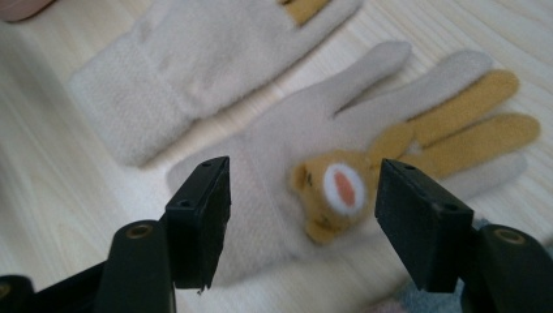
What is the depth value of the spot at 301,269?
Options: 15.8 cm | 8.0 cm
15.8 cm
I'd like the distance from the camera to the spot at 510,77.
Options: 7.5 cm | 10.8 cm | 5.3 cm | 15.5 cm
15.5 cm
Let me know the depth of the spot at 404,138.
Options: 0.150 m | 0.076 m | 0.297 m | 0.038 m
0.150 m
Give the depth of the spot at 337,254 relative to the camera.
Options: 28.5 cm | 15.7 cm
15.7 cm
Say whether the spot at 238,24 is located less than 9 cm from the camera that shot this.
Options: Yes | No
No
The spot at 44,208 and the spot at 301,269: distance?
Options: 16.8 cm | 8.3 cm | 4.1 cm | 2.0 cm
16.8 cm
